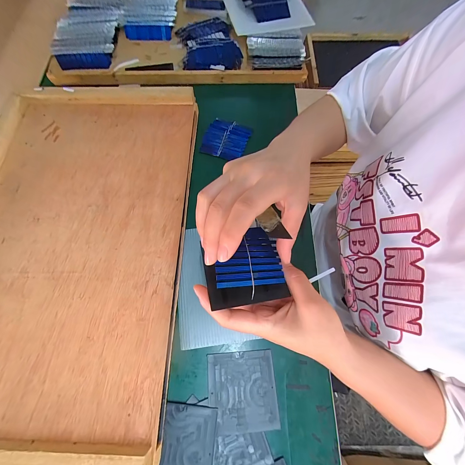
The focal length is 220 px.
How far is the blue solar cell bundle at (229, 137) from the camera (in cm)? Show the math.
Endpoints: (204, 133), (246, 146)
Actual size ≈ 7.6 cm
Size in pixels = √((246 − 204)² + (146 − 133)²) = 44 px
Distance = focal length × actual size ÷ size in pixels = 220 × 7.6 ÷ 44 = 38.0 cm
